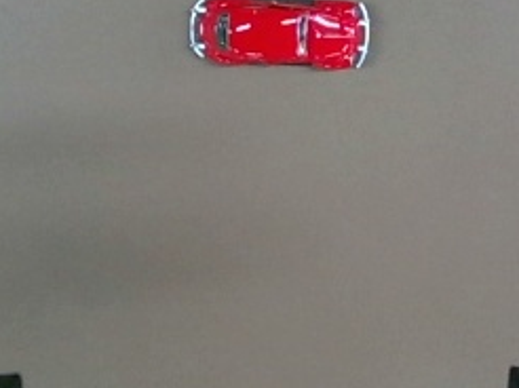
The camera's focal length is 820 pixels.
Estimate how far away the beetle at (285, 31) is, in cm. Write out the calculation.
Real span ≈ 11.5 cm
Edges: (188, 27), (368, 35)
Span in pixels = sqrt((368 - 188)^2 + (35 - 27)^2) = 180 px
Depth = focal length * real span / span in pixels = 820 * 11.5 / 180 = 52.4 cm
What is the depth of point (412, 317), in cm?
56.4
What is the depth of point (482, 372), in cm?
57.0
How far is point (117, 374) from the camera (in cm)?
57.2
